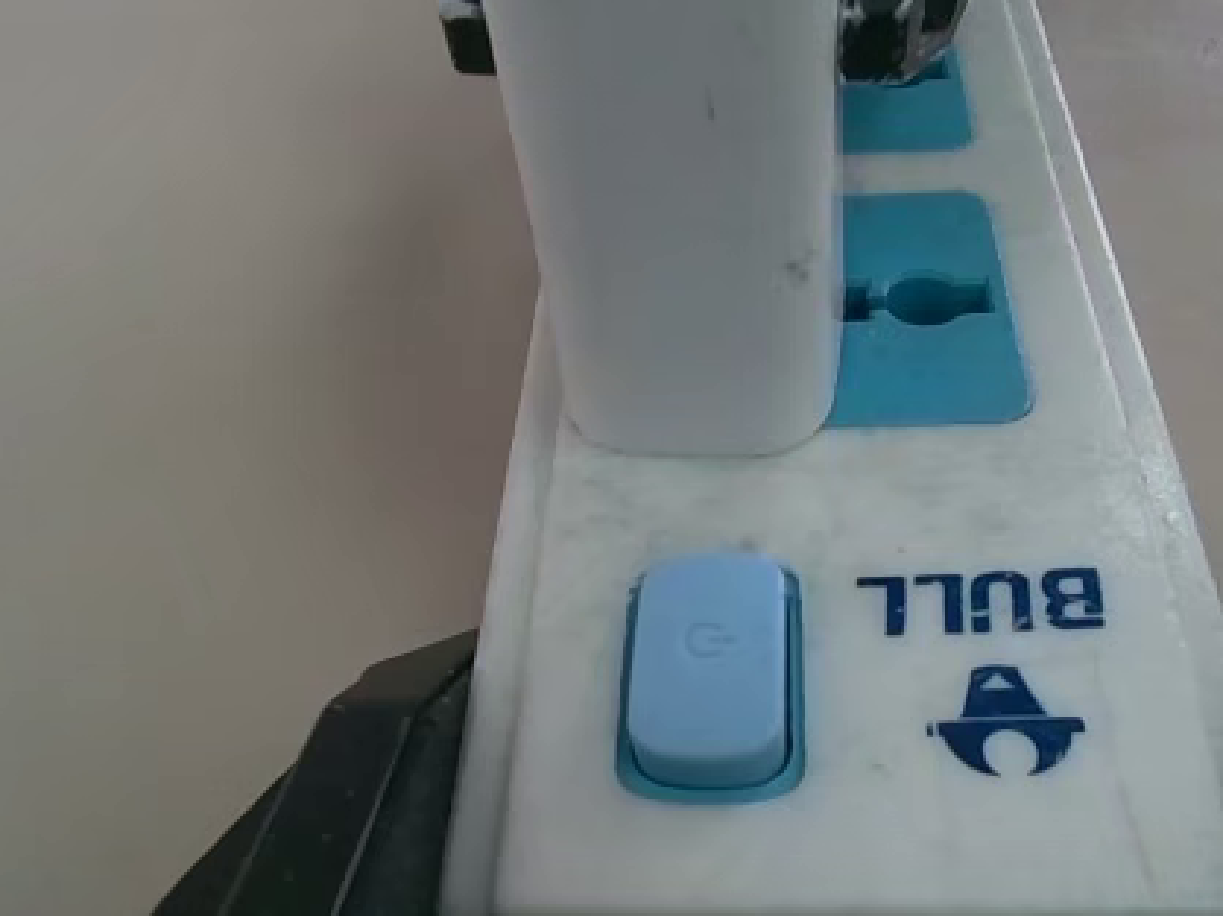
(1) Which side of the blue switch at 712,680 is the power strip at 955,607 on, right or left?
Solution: right
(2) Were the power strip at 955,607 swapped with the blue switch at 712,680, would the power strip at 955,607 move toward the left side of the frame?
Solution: yes
